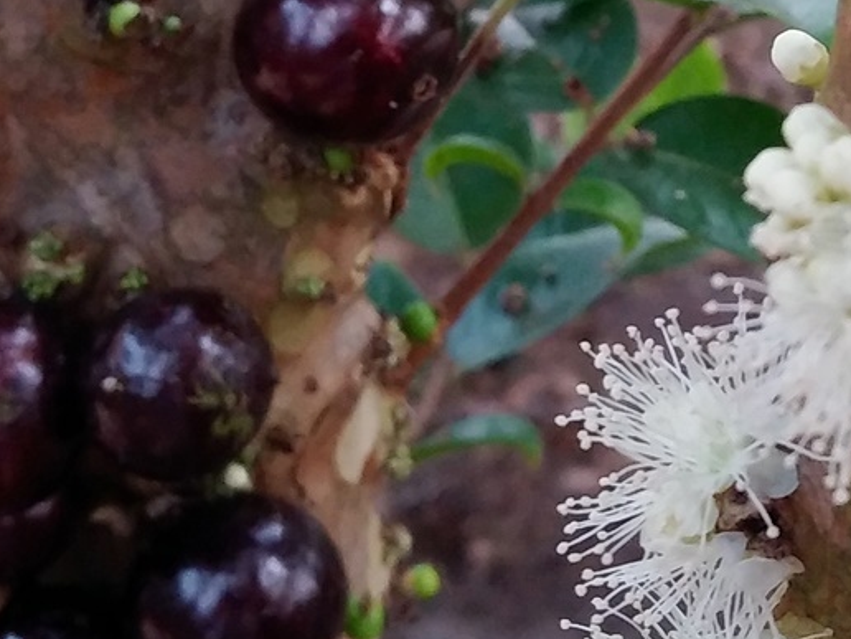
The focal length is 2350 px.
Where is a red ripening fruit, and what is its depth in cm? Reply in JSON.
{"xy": [345, 38], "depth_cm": 23.8}
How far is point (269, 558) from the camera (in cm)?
25.3
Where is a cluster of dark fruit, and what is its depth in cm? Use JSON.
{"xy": [71, 535], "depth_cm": 26.8}
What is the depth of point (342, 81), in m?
0.240
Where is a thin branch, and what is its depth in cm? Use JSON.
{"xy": [612, 111], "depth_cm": 29.8}
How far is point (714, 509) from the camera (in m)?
0.194
